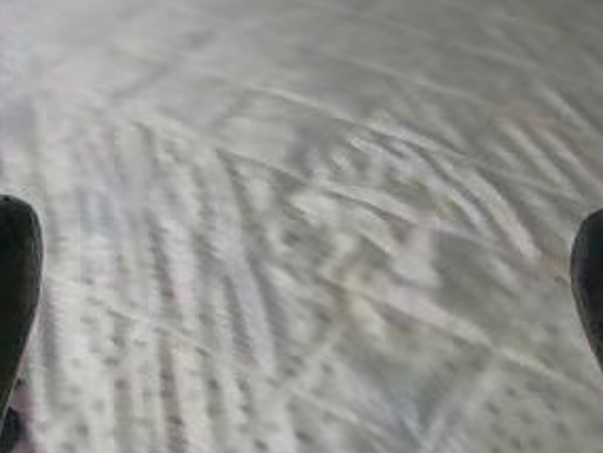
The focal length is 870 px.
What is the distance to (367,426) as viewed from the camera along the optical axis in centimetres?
51.5

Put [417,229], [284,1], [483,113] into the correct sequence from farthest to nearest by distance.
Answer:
1. [284,1]
2. [483,113]
3. [417,229]

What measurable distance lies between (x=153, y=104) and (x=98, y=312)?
24.9cm

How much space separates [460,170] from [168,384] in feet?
1.034

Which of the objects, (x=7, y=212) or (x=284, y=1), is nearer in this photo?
(x=7, y=212)

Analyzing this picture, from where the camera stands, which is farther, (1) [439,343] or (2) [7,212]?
(1) [439,343]

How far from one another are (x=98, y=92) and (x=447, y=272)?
0.354 metres

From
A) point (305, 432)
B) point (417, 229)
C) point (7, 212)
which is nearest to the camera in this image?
point (7, 212)

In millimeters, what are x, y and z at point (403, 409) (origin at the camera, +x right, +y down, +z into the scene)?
(60, 109, 526)

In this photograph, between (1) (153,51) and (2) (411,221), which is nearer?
(2) (411,221)

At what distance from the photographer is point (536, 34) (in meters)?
0.912

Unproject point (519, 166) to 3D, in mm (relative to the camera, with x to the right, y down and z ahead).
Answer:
(180, -51, 724)

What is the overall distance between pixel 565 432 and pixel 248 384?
7.48 inches

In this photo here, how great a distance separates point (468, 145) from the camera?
0.743 m

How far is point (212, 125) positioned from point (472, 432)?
35.0 cm

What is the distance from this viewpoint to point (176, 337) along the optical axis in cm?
55.4

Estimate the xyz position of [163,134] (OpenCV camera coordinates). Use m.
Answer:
(-0.117, -0.078, 0.721)

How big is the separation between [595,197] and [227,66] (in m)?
0.350

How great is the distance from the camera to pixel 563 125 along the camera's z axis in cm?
77.9

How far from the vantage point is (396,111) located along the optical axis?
77.6 cm

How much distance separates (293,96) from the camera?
0.782 metres

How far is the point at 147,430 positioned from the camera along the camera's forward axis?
0.500 m

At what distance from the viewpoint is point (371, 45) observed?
0.862 meters
